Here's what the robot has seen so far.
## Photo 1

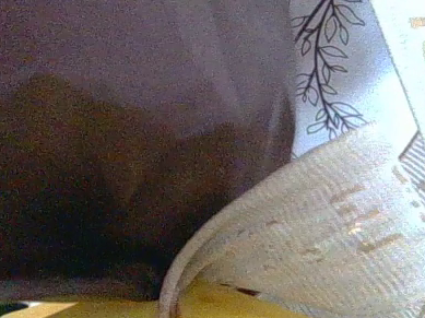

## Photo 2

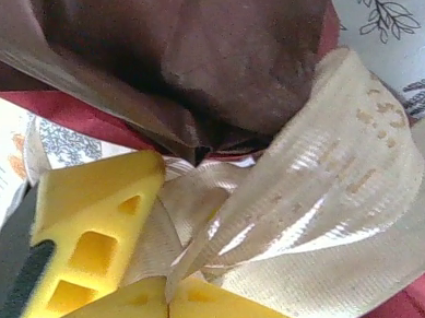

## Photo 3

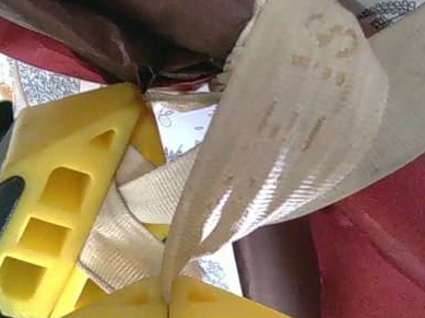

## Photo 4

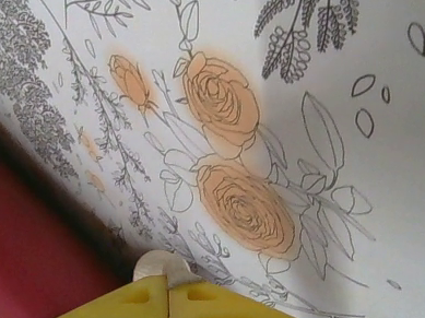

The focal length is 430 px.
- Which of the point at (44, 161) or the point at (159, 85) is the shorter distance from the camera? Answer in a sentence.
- In the depth comparison of the point at (44, 161) and the point at (159, 85), the closer one is the point at (159, 85).
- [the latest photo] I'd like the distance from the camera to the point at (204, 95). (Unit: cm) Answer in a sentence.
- Measured from the camera, the point at (204, 95) is 12.0 centimetres away.
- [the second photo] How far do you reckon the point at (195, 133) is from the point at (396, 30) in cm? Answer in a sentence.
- The distance from the point at (195, 133) to the point at (396, 30) is 7.1 centimetres.
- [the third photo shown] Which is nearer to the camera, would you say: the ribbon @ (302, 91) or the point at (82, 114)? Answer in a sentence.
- Between the ribbon @ (302, 91) and the point at (82, 114), the one closer to the camera is the ribbon @ (302, 91).
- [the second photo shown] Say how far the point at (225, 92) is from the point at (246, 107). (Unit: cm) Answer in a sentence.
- The distance separating the point at (225, 92) and the point at (246, 107) is roughly 0.7 centimetres.
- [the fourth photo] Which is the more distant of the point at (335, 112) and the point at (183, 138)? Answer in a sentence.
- As for the point at (335, 112) and the point at (183, 138), the farther away is the point at (183, 138).
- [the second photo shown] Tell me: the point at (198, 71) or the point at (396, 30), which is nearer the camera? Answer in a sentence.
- Of the point at (198, 71) and the point at (396, 30), nearest the camera position is the point at (198, 71).
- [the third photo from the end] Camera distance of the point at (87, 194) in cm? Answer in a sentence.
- From the lens, the point at (87, 194) is about 10.8 centimetres away.
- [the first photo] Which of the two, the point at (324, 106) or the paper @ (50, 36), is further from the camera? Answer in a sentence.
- Comparing how far the point at (324, 106) and the paper @ (50, 36) are from the camera, the farther is the point at (324, 106).
